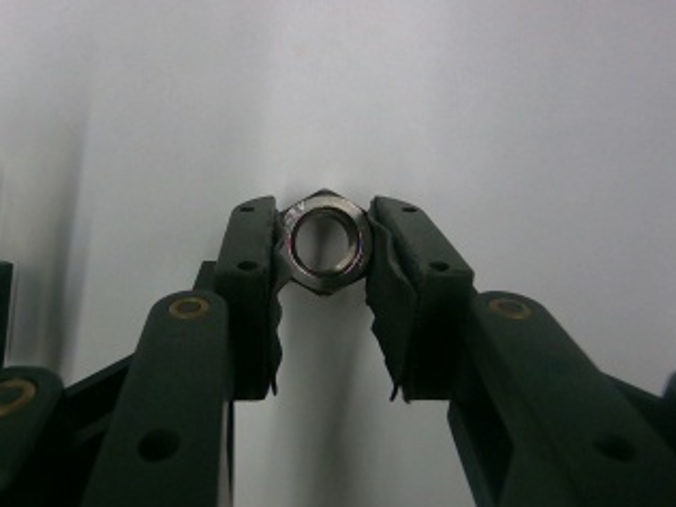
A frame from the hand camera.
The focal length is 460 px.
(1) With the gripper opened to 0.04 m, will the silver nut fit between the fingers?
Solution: yes
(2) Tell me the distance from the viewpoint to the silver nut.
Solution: roughly 0.095 m
